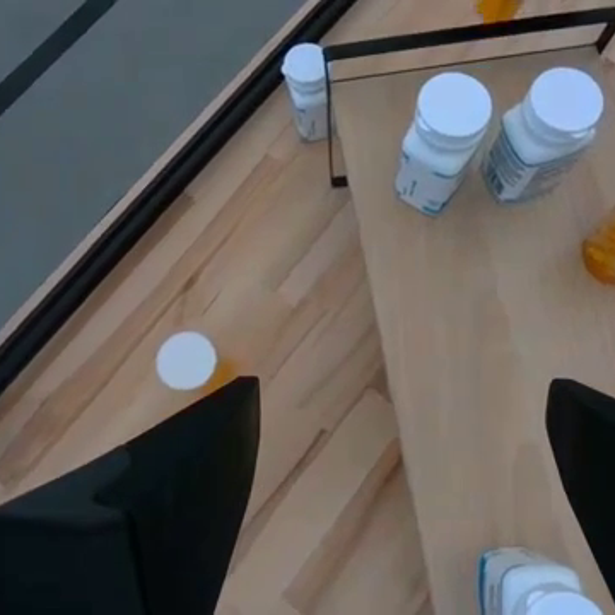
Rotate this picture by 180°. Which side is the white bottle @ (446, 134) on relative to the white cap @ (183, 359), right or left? left
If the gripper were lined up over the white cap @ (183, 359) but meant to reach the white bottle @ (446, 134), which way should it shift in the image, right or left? right
